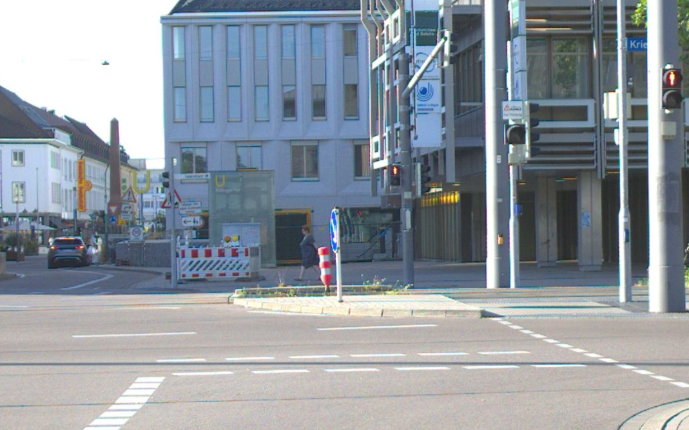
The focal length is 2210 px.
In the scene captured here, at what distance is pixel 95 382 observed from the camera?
64.7ft

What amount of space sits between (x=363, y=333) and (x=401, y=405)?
8.60 m

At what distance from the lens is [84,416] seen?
648 inches

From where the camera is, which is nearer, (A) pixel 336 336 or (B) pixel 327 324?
(A) pixel 336 336

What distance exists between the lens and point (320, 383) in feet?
64.2

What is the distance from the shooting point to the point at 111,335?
85.9 feet

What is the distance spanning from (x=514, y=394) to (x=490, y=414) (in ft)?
6.44

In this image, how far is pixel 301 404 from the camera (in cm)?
1757

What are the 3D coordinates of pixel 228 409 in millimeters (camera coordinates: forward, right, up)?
(17135, -900, -1501)

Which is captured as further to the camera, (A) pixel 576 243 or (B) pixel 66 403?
(A) pixel 576 243

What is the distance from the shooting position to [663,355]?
22.7 meters

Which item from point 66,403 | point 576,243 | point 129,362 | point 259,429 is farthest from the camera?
point 576,243

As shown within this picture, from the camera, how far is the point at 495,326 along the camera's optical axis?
89.1 feet

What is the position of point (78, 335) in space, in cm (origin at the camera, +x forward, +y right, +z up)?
(2616, -314, -142)

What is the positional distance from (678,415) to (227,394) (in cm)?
406

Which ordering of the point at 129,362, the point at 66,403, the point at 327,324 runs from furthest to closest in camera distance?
the point at 327,324, the point at 129,362, the point at 66,403

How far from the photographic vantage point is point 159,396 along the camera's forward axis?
18.4m

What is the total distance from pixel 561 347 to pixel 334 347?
96.8 inches

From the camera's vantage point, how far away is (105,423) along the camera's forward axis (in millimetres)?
15927

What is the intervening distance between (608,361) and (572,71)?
45.3m

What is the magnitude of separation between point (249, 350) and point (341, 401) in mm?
6048

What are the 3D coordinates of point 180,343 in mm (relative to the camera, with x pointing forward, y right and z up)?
(24902, -1848, -1440)

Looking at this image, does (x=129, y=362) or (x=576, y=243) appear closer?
(x=129, y=362)
